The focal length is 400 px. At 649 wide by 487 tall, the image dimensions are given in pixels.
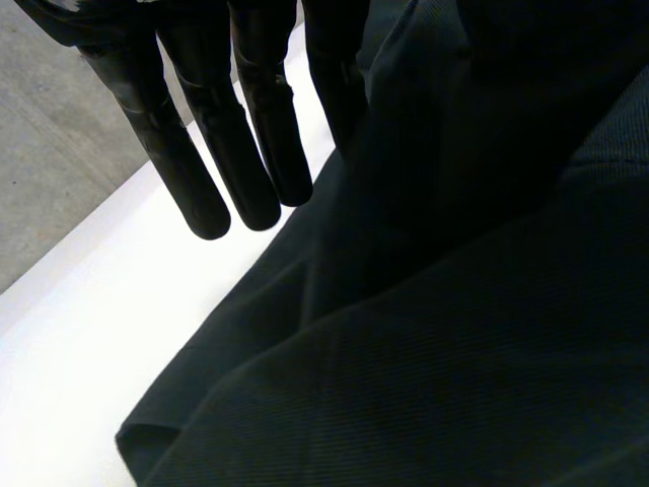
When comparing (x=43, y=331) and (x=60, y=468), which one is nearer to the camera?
(x=60, y=468)

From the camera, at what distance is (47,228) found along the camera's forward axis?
0.53 m

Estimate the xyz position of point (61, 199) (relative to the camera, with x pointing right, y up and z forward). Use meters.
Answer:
(-0.361, 0.065, 0.539)

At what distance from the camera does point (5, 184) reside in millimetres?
498

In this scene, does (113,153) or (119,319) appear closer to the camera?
(119,319)

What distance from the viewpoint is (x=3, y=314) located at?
0.44 metres

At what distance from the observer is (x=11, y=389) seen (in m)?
0.28

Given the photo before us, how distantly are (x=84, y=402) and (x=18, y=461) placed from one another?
0.04 metres

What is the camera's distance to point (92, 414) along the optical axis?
213mm

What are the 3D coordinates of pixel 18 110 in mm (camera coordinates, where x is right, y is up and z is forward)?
(-386, 172, 496)

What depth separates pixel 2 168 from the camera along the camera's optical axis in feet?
1.62

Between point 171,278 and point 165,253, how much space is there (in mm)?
43

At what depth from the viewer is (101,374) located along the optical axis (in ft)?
0.77

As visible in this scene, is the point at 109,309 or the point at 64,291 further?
the point at 64,291

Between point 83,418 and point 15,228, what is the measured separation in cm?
41.6

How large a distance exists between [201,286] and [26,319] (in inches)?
9.85

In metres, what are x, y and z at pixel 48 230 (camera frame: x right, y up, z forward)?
(-0.376, 0.022, 0.534)

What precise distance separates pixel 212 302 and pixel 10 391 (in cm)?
18.5

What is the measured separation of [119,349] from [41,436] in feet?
0.19

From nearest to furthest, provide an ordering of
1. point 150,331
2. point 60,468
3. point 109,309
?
point 60,468
point 150,331
point 109,309

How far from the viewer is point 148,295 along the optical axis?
0.27m

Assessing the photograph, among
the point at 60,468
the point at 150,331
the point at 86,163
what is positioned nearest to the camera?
the point at 60,468

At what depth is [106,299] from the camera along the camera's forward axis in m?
0.31
